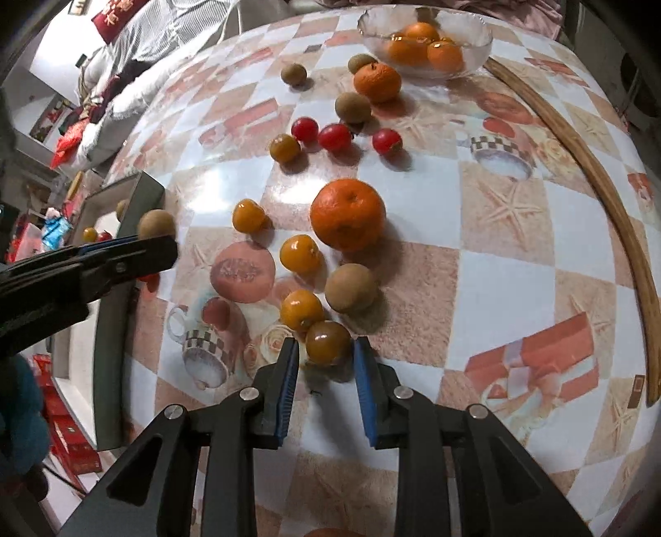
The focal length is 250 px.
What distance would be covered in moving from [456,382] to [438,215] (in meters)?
0.093

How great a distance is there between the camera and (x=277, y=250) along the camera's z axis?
0.514 feet

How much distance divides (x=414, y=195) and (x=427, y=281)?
53 millimetres

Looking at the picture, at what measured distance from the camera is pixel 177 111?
0.267 meters

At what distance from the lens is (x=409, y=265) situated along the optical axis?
0.131 m

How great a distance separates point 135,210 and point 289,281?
17.8 centimetres

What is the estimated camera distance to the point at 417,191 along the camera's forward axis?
13.9 cm

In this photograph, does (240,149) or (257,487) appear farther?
(240,149)

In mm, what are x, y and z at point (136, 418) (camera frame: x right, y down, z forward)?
(-180, 131, 166)

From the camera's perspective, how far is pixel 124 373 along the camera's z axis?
18.2 centimetres

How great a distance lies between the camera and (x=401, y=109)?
15.6 cm

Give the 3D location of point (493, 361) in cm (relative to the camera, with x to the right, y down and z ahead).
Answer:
(8.8, 4.2, 10.6)

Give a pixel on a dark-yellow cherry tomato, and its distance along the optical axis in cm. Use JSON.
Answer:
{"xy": [328, 342], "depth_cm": 11.7}

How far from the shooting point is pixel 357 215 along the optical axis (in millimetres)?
114

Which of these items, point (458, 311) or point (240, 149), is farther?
point (240, 149)

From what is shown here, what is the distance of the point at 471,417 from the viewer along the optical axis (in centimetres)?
6.2

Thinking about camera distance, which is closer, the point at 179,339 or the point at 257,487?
the point at 257,487

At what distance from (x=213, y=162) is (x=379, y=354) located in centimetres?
21.0
